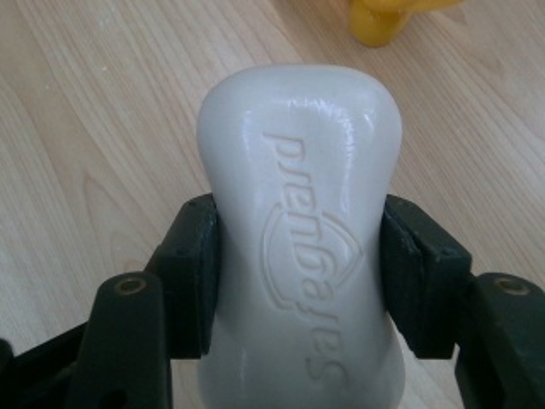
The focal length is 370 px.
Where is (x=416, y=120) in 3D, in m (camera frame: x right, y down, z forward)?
(0.077, -0.045, 0.198)

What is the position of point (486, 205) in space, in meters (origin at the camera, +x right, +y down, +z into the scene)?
(0.110, 0.000, 0.192)

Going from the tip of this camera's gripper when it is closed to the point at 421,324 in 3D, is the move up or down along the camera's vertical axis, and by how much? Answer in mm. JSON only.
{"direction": "down", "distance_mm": 17}

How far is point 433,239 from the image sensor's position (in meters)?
0.073

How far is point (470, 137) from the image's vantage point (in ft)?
0.653

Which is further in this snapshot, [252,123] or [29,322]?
[29,322]

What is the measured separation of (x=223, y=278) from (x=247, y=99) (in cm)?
3.9

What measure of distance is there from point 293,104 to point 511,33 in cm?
21.1

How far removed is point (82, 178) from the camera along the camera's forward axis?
178 mm

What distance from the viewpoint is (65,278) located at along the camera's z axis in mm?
168

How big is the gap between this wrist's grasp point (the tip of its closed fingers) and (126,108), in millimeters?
123

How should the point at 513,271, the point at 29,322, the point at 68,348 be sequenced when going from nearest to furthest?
the point at 68,348 → the point at 29,322 → the point at 513,271

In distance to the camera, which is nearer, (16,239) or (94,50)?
(16,239)

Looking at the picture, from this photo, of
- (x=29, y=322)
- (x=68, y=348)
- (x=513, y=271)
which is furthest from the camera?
(x=513, y=271)

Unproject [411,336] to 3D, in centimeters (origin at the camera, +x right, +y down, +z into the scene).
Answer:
(2.7, 2.6, 7.3)

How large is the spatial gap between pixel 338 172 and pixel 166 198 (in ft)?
0.412

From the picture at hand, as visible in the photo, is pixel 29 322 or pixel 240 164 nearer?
pixel 240 164

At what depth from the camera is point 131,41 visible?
19.4 cm

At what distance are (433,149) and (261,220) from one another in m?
0.155

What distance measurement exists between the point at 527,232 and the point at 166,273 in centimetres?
19.4

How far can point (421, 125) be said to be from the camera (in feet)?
0.650

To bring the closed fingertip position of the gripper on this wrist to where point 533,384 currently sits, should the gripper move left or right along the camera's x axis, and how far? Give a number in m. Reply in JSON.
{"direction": "right", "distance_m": 0.026}

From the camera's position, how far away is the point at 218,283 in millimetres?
84

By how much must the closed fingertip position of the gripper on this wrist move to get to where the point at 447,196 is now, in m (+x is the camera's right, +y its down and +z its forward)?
(0.083, -0.010, 0.079)

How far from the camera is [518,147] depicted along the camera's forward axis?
0.200 metres

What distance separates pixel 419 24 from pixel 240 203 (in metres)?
0.193

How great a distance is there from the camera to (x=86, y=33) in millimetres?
193
